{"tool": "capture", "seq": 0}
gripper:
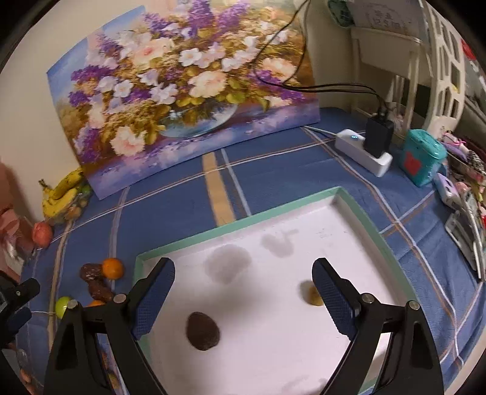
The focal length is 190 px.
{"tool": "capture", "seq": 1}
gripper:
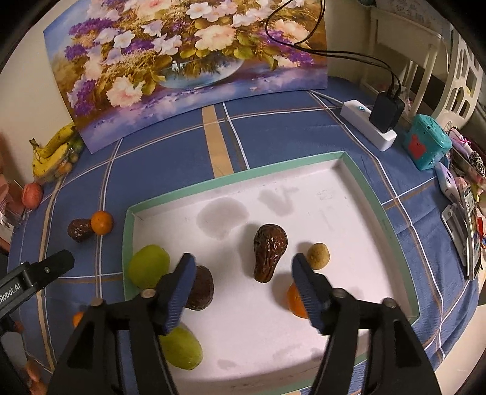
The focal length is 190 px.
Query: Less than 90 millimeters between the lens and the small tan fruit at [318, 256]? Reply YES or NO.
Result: NO
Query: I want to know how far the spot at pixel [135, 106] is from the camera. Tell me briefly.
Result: Close to 286 millimeters.
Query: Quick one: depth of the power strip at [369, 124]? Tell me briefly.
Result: 241 millimeters from the camera.
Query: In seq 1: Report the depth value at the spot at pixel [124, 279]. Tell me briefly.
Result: About 156 millimeters.
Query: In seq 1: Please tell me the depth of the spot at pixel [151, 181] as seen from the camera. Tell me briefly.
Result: Maybe 247 millimeters.
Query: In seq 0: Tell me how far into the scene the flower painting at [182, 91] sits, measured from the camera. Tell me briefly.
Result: It's 293 millimeters away.
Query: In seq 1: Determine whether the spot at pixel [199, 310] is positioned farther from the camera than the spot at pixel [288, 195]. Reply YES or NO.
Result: NO
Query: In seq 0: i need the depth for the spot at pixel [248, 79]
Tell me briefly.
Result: Maybe 305 millimeters.
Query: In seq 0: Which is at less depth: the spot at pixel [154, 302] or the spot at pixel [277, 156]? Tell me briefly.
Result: The nearer one is the spot at pixel [154, 302].
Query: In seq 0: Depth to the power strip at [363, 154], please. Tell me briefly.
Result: 265 millimeters or so.
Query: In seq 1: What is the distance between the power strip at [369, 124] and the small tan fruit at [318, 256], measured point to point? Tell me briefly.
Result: They're about 251 millimeters apart.
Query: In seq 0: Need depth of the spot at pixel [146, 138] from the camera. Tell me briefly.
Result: 327 millimeters from the camera.
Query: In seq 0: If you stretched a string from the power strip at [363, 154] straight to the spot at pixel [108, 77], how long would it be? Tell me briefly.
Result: About 503 millimeters, straight-line.
